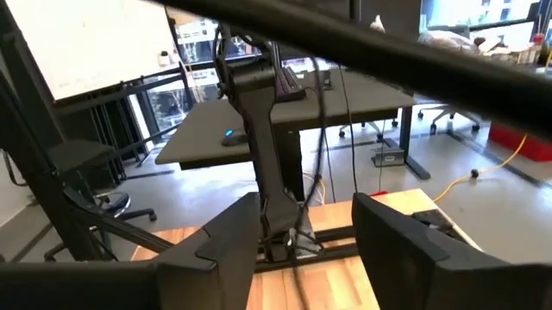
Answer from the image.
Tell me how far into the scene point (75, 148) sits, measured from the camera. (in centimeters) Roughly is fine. around 182 cm
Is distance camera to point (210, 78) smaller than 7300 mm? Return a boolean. true
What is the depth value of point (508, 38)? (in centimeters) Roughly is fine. around 307 cm
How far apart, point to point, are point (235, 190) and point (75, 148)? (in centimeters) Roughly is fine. around 114 cm
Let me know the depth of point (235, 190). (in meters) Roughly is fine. around 2.30 m
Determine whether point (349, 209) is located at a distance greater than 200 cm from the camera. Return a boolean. false
